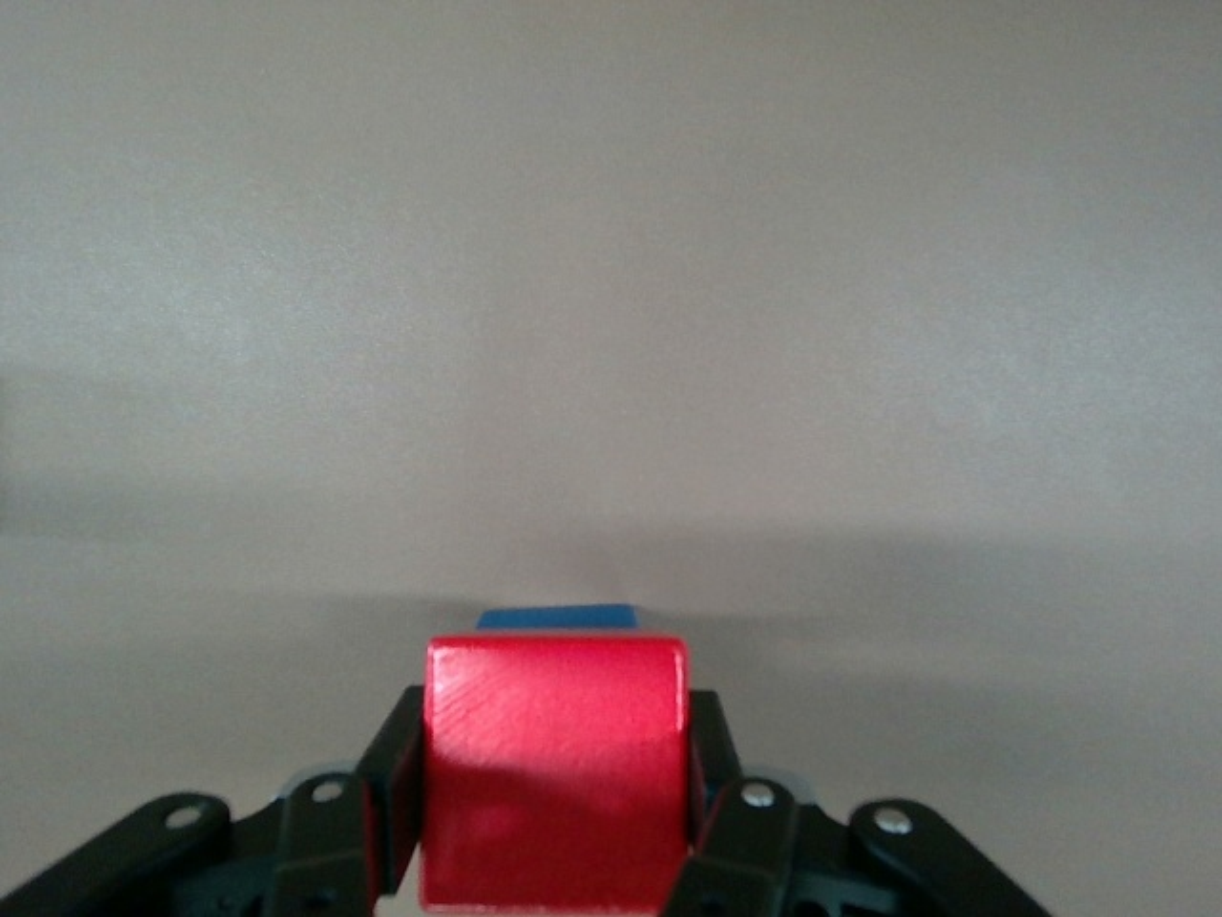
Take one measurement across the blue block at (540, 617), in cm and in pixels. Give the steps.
Actual size: about 4.9 cm
Opposite edges: (482, 617), (634, 617)
Apparent size = 634 - 482 = 152 px
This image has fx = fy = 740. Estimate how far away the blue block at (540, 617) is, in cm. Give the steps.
Distance = focal length * actual size / apparent size = 740 * 4.9 / 152 = 23.9 cm
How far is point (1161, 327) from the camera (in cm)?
24.9
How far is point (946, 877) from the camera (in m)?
0.095
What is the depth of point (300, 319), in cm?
23.6
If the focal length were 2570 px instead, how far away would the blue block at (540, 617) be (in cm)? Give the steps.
Distance = focal length * actual size / apparent size = 2570 * 4.9 / 152 = 82.8 cm
